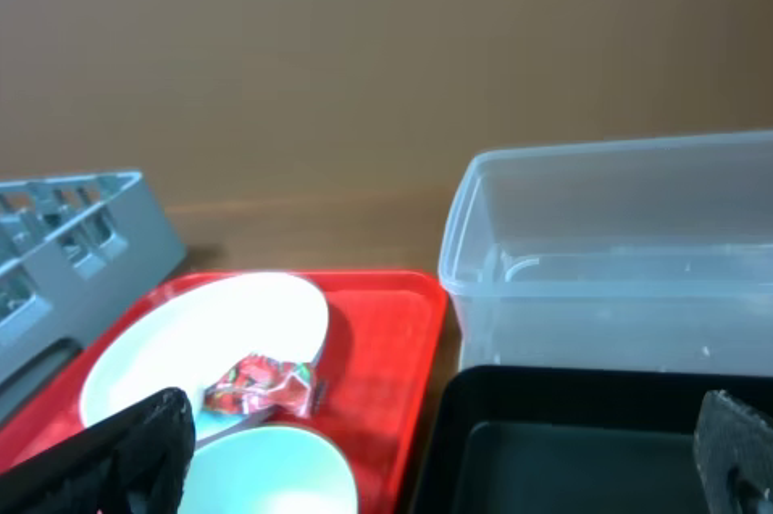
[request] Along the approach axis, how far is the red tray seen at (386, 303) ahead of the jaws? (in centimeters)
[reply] 30.4cm forward.
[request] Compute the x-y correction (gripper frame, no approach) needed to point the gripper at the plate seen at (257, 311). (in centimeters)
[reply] The sideways and vertical offset from the gripper's axis to the plate seen at (257, 311) is 16.4cm to the left and 18.8cm down.
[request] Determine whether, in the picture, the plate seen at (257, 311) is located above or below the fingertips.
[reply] The plate seen at (257, 311) appears above the fingertips in the picture.
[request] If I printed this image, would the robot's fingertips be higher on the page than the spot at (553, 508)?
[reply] Yes.
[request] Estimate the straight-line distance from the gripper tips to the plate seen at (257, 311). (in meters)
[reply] I estimate 0.397m.
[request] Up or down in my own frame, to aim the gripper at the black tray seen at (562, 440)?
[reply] Go down.
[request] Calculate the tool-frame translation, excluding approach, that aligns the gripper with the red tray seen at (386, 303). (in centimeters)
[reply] It's 5.0cm to the left and 17.6cm down in the gripper's frame.
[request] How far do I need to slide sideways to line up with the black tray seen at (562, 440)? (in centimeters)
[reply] Roughly 6.9cm to the right.
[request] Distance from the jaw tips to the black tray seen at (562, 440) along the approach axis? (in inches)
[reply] Looks like 6.1in.
